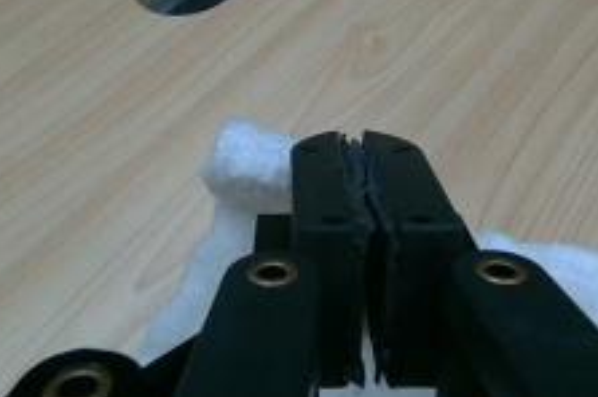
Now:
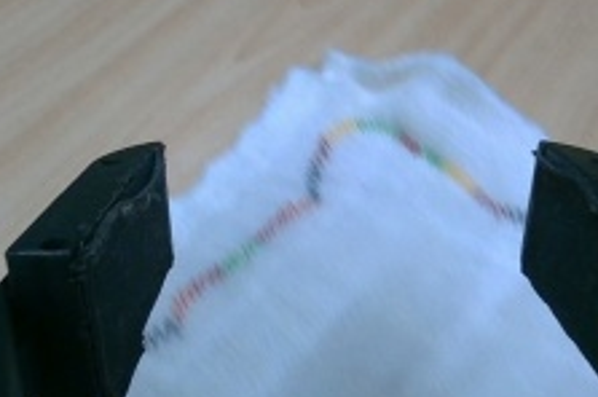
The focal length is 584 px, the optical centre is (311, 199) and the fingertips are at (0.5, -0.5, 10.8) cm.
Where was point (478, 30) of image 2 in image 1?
[540, 106]
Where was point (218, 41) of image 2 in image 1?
[270, 116]
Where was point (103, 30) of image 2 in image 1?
[147, 104]
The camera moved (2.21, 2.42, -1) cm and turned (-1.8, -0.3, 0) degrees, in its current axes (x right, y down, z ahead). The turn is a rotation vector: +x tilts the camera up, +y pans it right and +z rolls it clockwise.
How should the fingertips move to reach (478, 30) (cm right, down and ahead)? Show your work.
Match in image 1: (540, 106)
Lens distortion: small
Corrected for the turn = (540, 106) rotated by (1.8, 0.3, 0) degrees = (545, 87)
Disparity in x = 545 − 478 = 67 px
Pixels from centre = 545 − 311 = 234 px
Depth = (focal length × move right − pixels from centre × move ahead) / disparity = (584 × 2.21 − 234 × (-1)) / 67 = (1290.64 − (-234)) / 67 = 1524.64 / 67 = 22.8 cm
Right of the camera = (x − centre x) × depth / focal length = (478 − 311) × 22.8 / 584 = 6.5 cm
Down from the camera = (y − centre y) × depth / focal length = (30 − 199) × 22.8 / 584 = -6.6 cm
From the fingertips = (right, down, depth) − fingertips = (6.5, -6.6, 22.8) − (0.5, -0.5, 10.8) = (6.0, -6.1, 12.0) cm
Is that point where the fingertips would close? no
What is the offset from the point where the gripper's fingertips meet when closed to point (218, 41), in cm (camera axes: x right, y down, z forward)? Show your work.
Match in image 1: (270, 116)
Lens distortion: small
Corrected for the turn = (270, 116) rotated by (1.8, 0.3, 0) degrees = (273, 97)
Disparity in y = 97 − 41 = 56 px
Pixels from centre = 97 − 199 = -102 px
Depth = (focal length × move down − pixels from centre × move ahead) / disparity = (584 × 2.42 − (-102) × (-1)) / 56 = (1413.28 − 102) / 56 = 1311.28 / 56 = 23.4 cm
Right of the camera = (x − centre x) × depth / focal length = (218 − 311) × 23.4 / 584 = -3.7 cm
Down from the camera = (y − centre y) × depth / focal length = (41 − 199) × 23.4 / 584 = -6.3 cm
From the fingertips = (right, down, depth) − fingertips = (-3.7, -6.3, 23.4) − (0.5, -0.5, 10.8) = (-4.2, -5.8, 12.6) cm
Is that point where the fingertips would close? no
